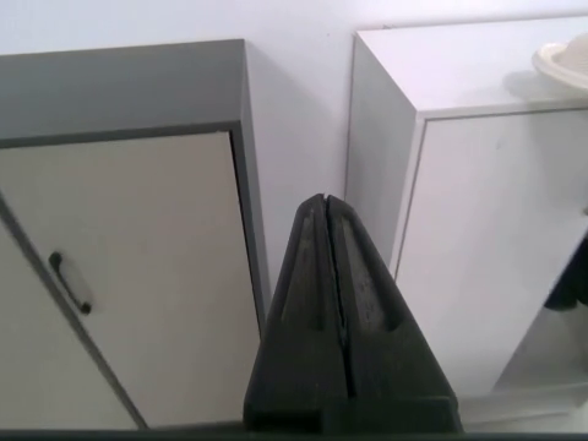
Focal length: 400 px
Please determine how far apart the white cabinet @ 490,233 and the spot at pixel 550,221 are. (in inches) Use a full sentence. The white cabinet @ 490,233 and the spot at pixel 550,221 are 3.1in apart.
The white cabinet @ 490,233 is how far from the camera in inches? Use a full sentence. Relative to the camera, the white cabinet @ 490,233 sits at a depth of 20.9in.
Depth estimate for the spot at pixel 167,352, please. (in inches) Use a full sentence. The camera sees the spot at pixel 167,352 at a depth of 25.2in.
